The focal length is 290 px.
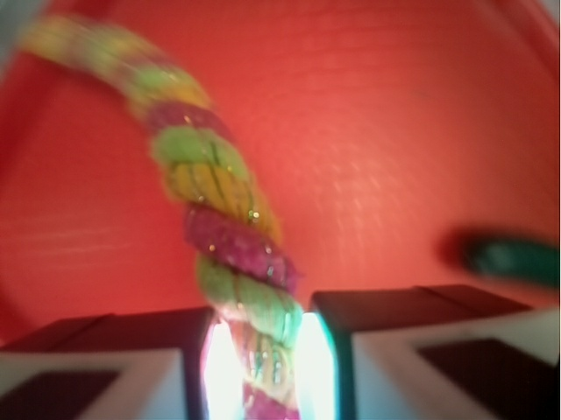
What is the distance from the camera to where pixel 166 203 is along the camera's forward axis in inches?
4.97

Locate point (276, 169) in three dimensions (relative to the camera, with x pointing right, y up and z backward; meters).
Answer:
(0.004, 0.019, -0.122)

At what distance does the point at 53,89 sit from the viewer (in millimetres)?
118

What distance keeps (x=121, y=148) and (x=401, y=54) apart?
12.3cm

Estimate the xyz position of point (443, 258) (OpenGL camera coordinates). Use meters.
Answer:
(0.079, -0.020, -0.126)

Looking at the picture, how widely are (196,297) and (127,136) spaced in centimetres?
7.8

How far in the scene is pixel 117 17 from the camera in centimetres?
11.2

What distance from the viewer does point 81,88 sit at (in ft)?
0.39

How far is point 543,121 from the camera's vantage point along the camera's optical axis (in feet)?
0.38

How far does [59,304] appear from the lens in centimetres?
13.7

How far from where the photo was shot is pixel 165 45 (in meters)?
0.12

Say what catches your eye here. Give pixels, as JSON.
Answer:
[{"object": "rope", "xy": [218, 220]}]

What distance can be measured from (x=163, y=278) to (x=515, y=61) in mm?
183

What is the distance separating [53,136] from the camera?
12.2cm

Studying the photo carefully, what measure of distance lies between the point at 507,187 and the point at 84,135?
18.8cm
